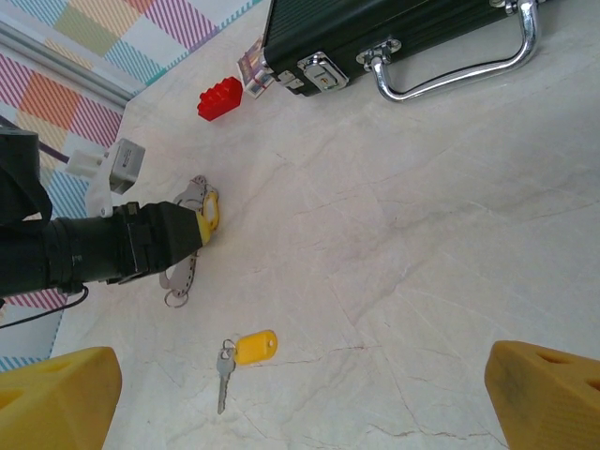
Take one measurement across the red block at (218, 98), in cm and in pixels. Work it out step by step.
Physical size ≈ 3.5 cm
Opposite edges: (212, 87), (227, 111)
Size in pixels = √((227 - 212)² + (111 - 87)²) = 28 px
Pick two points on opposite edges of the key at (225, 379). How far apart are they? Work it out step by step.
Physical size ≈ 4.3 cm
Opposite edges: (225, 348), (225, 400)
Size in pixels = 400 - 348 = 52 px
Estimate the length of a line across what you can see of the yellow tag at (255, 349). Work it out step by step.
Physical size ≈ 2.2 cm
Opposite edges: (251, 335), (259, 361)
Size in pixels = √((259 - 251)² + (361 - 335)²) = 27 px
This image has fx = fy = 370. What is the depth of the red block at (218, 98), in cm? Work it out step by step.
Distance = focal length × physical size / size in pixels = 370 × 3.5 / 28 = 46.2 cm
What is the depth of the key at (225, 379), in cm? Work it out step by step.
Distance = focal length × physical size / size in pixels = 370 × 4.3 / 52 = 30.6 cm
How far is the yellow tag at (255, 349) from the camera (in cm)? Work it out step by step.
Distance = focal length × physical size / size in pixels = 370 × 2.2 / 27 = 30.1 cm
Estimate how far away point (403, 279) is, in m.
0.235
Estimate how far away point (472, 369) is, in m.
0.193
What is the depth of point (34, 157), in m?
0.257
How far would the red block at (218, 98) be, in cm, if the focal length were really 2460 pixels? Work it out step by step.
Distance = focal length × physical size / size in pixels = 2460 × 3.5 / 28 = 307.5 cm
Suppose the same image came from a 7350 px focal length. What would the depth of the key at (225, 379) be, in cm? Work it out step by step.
Distance = focal length × physical size / size in pixels = 7350 × 4.3 / 52 = 607.8 cm
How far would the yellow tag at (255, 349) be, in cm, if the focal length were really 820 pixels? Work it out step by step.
Distance = focal length × physical size / size in pixels = 820 × 2.2 / 27 = 66.8 cm
